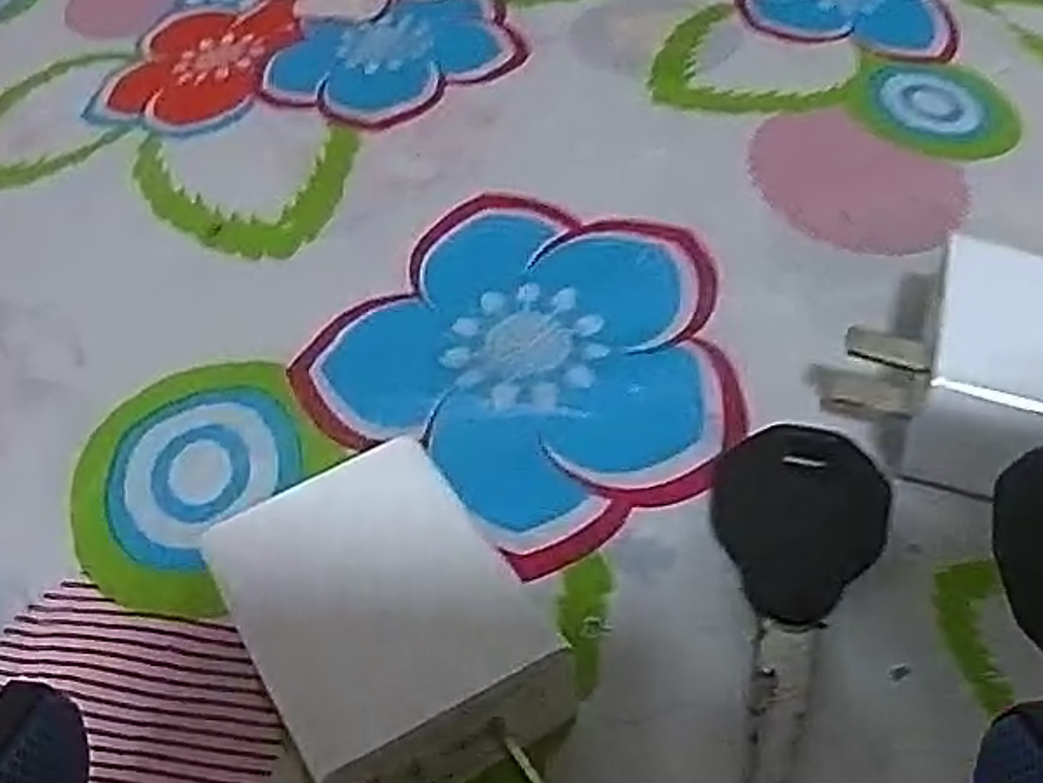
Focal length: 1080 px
[request] Quick check: width of the white charger block @ (402, 651)? Give it in cm. Return JSON.
[reply] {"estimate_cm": 3.7}
[request] Report the depth value at the small white charger @ (1040, 353). Give it in cm. Return JSON.
[reply] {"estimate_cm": 17.1}
